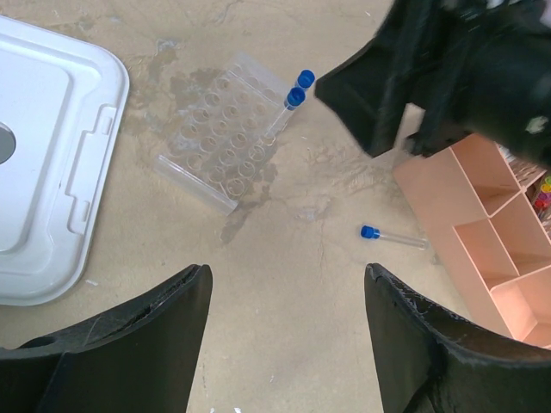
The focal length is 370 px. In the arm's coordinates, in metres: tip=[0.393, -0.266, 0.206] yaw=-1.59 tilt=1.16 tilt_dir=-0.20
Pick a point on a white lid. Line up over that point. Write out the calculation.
White lid: pixel (27, 81)
Going straight down, the gripper lands at: (208, 299)
Error right in the picture ≈ -0.154 m
Error up in the picture ≈ 0.157 m
Picture right, in the arm's axes = (cos(yaw), sin(yaw)) = (cos(-1.59), sin(-1.59)) = (-0.019, -1.000)
Picture up, in the arm's axes = (-sin(yaw), cos(yaw)) = (1.000, -0.019)
Move = error right * picture right + error up * picture up = -0.154 * (-0.019, -1.000) + 0.157 * (1.000, -0.019) = (0.160, 0.151) m
Target = tip + move = (0.393, -0.266) + (0.160, 0.151) = (0.553, -0.115) m
Distance to move = sqrt(0.160^2 + 0.151^2) = 0.220 m
Lined up before the move (within 0.02 m)? 0.220 >= 0.02, so no
